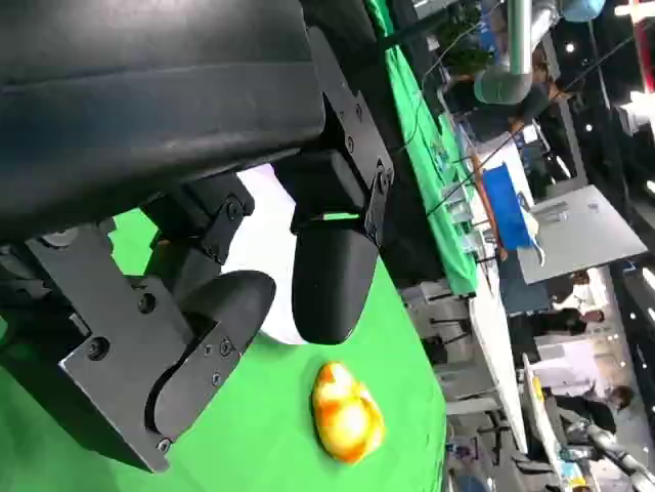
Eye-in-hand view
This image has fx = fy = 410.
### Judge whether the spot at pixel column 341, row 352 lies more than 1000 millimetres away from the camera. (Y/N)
N

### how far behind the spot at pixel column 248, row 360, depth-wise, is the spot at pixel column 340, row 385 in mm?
74 millimetres

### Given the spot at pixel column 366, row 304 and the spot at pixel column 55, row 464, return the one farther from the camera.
The spot at pixel column 366, row 304

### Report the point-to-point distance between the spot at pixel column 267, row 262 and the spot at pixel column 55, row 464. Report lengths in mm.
241 millimetres

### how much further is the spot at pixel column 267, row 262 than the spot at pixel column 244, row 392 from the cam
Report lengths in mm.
80 millimetres

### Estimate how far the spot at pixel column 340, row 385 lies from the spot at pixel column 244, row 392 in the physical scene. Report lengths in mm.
121 millimetres

